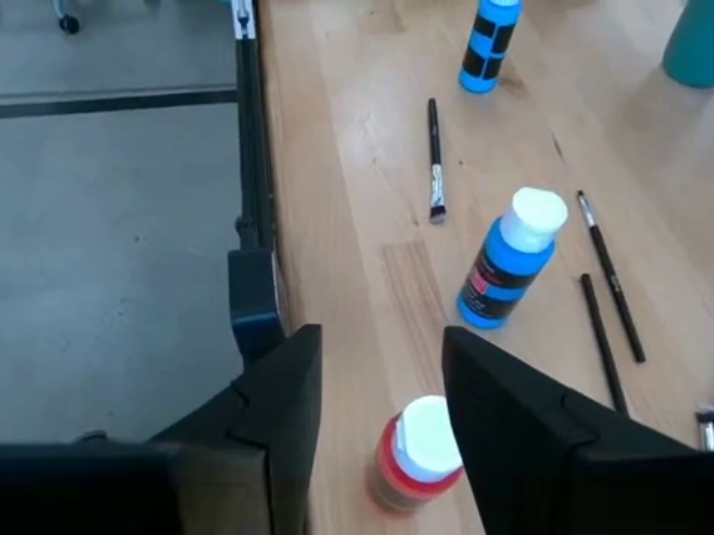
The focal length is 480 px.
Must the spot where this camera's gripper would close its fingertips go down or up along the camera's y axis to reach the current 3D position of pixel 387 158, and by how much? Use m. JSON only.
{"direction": "up", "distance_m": 0.105}

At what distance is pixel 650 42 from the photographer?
0.507 m

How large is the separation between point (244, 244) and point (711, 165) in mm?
386

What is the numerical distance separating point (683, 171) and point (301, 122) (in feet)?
1.043

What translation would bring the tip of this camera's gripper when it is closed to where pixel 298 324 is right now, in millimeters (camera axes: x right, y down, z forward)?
(-44, 18, 192)

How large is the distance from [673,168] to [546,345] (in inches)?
8.49

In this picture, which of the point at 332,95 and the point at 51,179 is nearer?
the point at 332,95

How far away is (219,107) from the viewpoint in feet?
5.248

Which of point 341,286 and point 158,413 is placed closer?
point 341,286

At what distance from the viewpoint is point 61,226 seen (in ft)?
4.253

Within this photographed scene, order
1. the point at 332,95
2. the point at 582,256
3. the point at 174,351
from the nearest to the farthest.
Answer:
the point at 582,256 → the point at 332,95 → the point at 174,351

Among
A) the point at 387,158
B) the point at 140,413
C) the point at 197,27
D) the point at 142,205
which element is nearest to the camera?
the point at 387,158

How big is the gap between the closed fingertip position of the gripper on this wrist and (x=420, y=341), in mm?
195

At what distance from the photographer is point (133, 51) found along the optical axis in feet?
5.759

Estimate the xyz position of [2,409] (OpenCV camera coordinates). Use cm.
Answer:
(-77.0, 30.8, 102.1)

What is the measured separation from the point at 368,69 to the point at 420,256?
0.707 feet

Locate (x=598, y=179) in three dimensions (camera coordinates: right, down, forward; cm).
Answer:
(19.2, -7.1, 39.0)

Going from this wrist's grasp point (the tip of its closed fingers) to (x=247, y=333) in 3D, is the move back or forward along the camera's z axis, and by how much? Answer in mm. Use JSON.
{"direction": "forward", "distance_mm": 139}

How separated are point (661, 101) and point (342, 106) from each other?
0.297m

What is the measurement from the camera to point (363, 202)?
360mm

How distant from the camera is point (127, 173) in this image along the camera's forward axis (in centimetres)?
141.7

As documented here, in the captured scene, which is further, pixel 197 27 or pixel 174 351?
pixel 197 27

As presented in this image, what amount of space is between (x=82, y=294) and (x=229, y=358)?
42.1 centimetres

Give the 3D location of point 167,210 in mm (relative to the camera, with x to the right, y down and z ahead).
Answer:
(-537, -162, 1351)

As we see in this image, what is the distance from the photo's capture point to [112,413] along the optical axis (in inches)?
40.58

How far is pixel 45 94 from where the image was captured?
5.237 feet

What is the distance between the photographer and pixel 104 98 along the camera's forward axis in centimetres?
159.5
